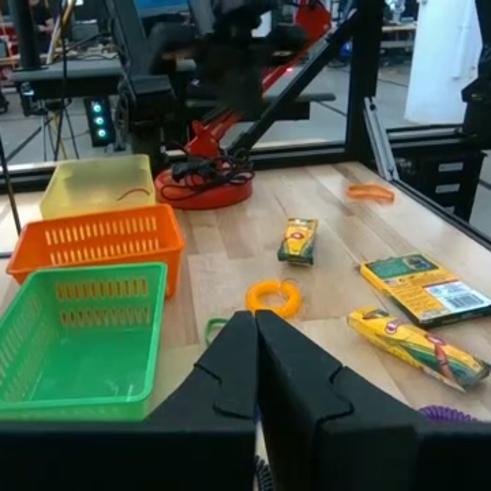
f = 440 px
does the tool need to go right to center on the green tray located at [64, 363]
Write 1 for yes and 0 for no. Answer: 0
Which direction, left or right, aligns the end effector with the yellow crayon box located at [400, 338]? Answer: Right.
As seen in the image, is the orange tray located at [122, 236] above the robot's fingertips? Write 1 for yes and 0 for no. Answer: 1.
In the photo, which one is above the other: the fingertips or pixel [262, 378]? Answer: The fingertips.
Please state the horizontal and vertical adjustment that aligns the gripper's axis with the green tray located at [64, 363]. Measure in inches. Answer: 5.1 inches to the left / 5.8 inches down.
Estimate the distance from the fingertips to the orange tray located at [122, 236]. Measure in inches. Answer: Approx. 15.2 inches.
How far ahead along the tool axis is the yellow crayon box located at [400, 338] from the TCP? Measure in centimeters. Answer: Approx. 18.0 centimeters.
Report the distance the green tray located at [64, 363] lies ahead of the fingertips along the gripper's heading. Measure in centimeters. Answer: Approx. 19.7 centimeters.
